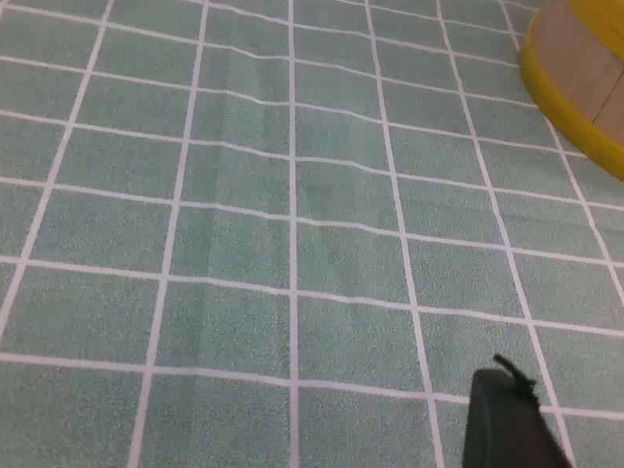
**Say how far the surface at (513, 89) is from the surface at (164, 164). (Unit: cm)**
21.2 centimeters

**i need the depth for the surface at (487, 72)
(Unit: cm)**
41.2 centimeters

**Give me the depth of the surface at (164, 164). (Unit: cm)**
29.7 centimeters

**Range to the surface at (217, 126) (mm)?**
322 millimeters

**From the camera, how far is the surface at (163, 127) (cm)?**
31.3 centimeters

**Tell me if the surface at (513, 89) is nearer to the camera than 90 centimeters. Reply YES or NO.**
YES

